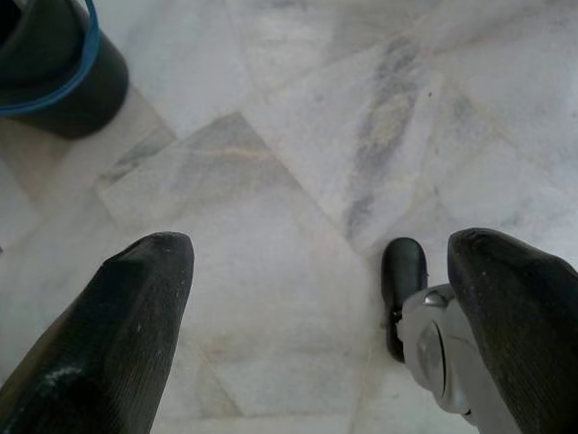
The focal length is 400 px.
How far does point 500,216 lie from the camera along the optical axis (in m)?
0.652

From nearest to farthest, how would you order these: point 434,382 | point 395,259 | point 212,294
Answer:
point 434,382 < point 395,259 < point 212,294

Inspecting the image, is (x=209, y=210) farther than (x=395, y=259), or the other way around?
(x=209, y=210)

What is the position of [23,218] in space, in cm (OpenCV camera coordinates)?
(-55.9, 0.4, 84.1)

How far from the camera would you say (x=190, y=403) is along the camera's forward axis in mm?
699

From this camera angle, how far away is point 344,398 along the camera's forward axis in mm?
654

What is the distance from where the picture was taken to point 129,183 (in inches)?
30.93

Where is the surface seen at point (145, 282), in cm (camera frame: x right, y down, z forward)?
(-2.5, 1.2, 7.1)

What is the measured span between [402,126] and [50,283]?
0.745 m

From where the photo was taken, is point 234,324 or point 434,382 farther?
point 234,324

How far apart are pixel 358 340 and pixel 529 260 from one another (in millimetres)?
623

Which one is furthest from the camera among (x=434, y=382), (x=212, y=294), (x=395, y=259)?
(x=212, y=294)

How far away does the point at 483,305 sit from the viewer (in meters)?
0.085

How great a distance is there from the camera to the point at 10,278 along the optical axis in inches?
32.55

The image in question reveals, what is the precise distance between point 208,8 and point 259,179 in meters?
0.376

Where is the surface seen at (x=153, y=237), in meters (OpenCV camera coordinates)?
(-0.031, 0.005, 0.093)

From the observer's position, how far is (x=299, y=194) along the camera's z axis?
0.712 metres

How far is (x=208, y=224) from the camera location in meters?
0.736

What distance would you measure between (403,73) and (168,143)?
0.460m

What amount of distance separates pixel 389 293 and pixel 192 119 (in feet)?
1.598

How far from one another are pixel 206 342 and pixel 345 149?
16.51 inches

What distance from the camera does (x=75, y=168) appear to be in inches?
32.51

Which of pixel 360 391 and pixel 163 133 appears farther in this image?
pixel 163 133
